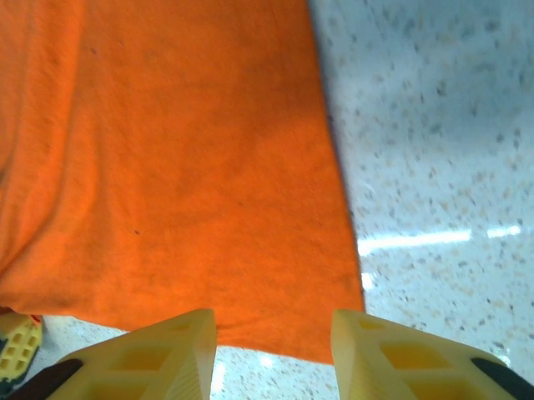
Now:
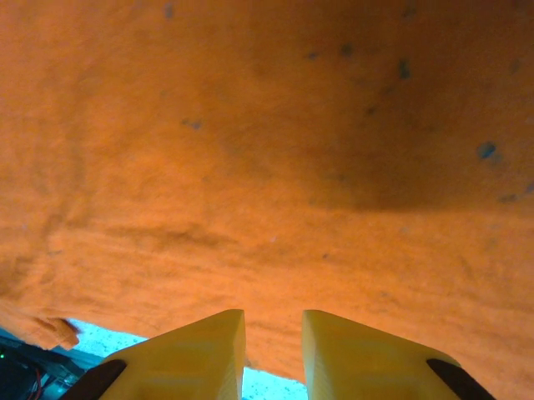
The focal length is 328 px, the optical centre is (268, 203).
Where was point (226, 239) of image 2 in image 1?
[170, 274]
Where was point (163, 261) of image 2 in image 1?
[145, 300]
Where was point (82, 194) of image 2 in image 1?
[99, 256]
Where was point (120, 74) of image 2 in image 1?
[108, 185]
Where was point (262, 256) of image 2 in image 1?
[190, 284]
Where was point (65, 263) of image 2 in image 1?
[94, 315]
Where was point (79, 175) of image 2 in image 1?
[97, 243]
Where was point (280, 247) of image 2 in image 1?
[196, 275]
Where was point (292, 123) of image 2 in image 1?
[175, 198]
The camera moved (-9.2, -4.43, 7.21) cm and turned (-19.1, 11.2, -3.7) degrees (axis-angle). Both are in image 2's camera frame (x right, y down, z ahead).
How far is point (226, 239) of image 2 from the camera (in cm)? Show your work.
In image 1: (170, 274)
Lens distortion: small
Corrected for the turn = (170, 274) rotated by (19.1, -11.2, 3.7) degrees = (95, 155)
Shift in x = 95 - 226 = -131 px
Pixels from centre = 95 - 268 = -173 px
Depth = (focal length * move right - pixels from centre * move ahead) / shift = (328 * (-9.2) - (-173) * 7.21) / (-131) = (-3017.6 - (-1247.33)) / (-131) = -1770.27 / (-131) = 13.5 cm
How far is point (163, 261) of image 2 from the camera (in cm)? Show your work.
In image 1: (145, 300)
Lens distortion: small
Corrected for the turn = (145, 300) rotated by (19.1, -11.2, 3.7) degrees = (68, 181)
Shift in x = 68 - 163 = -95 px
Pixels from centre = 68 - 268 = -200 px
Depth = (focal length * move right - pixels from centre * move ahead) / shift = (328 * (-9.2) - (-200) * 7.21) / (-95) = (-3017.6 - (-1442)) / (-95) = -1575.6 / (-95) = 16.6 cm
